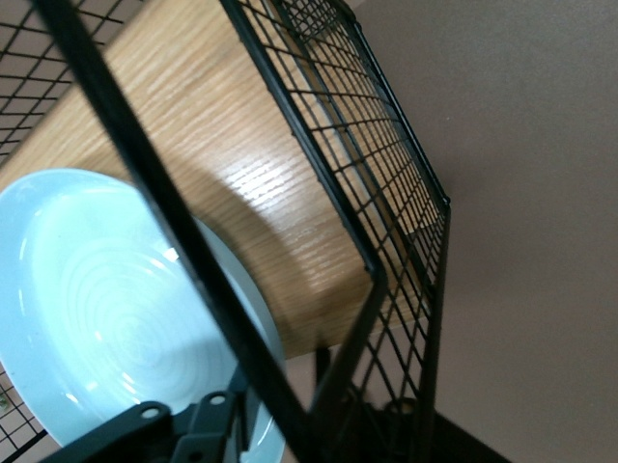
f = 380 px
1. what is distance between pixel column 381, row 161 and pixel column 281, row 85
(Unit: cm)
9.0 centimetres
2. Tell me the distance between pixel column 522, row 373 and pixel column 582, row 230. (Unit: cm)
12.0 centimetres
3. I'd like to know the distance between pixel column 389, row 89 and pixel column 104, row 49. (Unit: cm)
17.5 centimetres
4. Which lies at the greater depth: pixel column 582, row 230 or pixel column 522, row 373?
pixel column 522, row 373
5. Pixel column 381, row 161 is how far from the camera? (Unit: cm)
16.4 centimetres
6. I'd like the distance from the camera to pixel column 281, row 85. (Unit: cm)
8.2 centimetres
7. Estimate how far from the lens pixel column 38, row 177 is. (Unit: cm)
15.8 centimetres
